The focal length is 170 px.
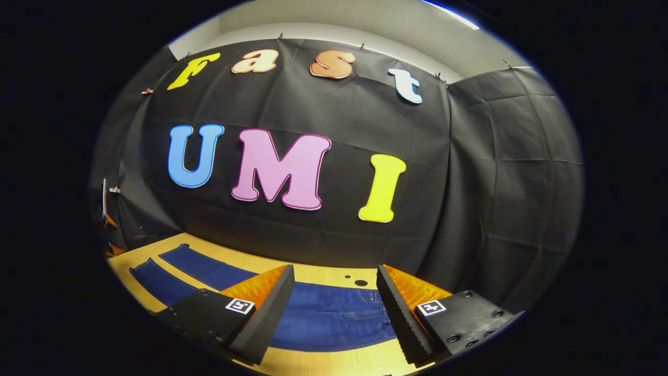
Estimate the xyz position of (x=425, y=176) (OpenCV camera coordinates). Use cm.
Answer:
(39.7, -7.9, 65.8)

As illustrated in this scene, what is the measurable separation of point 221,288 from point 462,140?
3.988 ft

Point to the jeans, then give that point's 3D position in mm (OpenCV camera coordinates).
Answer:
(329, 313), at (-17, 378, 346)

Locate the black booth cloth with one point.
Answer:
(496, 209)

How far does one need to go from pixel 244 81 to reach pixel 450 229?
1244mm

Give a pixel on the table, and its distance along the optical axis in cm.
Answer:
(323, 274), 60.4 cm

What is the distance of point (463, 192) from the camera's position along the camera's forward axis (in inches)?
25.36

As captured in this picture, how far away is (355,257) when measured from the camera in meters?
0.679

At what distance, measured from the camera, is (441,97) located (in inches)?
26.24

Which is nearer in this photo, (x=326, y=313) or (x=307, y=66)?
(x=326, y=313)

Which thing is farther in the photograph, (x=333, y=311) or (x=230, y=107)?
(x=230, y=107)

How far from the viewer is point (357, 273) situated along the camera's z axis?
0.651m

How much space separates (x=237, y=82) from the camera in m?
0.491

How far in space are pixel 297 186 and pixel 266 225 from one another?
217 millimetres

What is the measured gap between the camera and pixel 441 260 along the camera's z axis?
681 mm

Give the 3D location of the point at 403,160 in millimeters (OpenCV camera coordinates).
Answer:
(274, -145, 628)

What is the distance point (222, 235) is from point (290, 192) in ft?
1.266

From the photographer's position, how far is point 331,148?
57.6cm

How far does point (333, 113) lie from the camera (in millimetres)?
569
